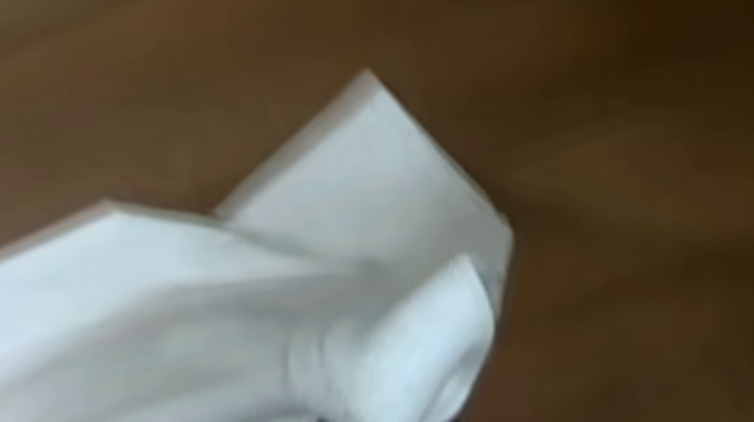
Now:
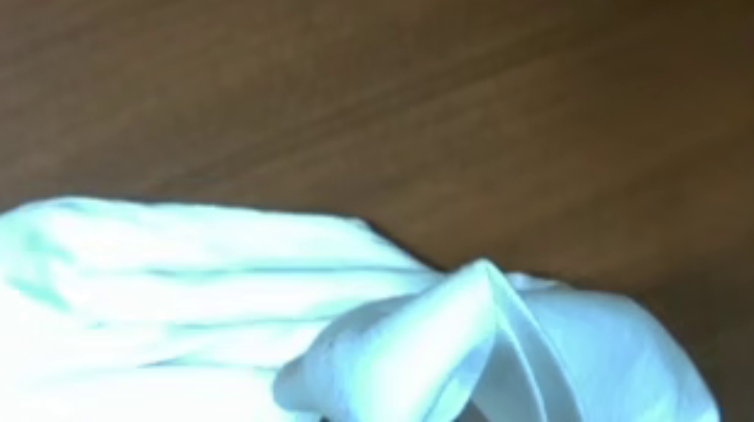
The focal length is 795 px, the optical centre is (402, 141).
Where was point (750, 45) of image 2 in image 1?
out of view
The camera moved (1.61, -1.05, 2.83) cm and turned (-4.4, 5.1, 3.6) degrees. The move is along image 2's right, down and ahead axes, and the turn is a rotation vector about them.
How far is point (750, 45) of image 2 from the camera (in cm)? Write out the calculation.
In image 1: out of view, so can't triangulate
Depth ≈ 43.6 cm
